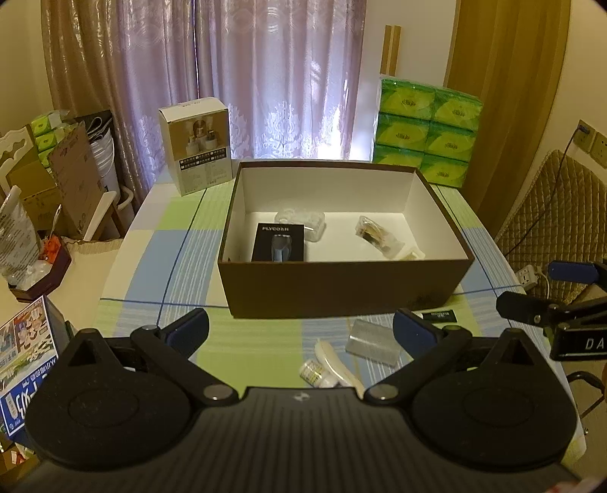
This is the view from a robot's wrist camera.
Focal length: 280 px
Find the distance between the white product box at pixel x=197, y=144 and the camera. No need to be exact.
54 centimeters.

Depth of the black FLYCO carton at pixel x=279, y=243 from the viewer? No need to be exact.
45 centimeters.

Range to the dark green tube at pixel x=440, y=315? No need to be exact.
40 centimeters.

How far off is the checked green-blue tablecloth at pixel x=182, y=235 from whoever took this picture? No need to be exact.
51 centimeters.

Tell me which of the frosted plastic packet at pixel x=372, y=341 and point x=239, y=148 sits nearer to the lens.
The frosted plastic packet at pixel x=372, y=341.

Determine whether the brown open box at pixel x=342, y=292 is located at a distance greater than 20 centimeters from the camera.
Yes.

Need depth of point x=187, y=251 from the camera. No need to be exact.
48 centimeters.

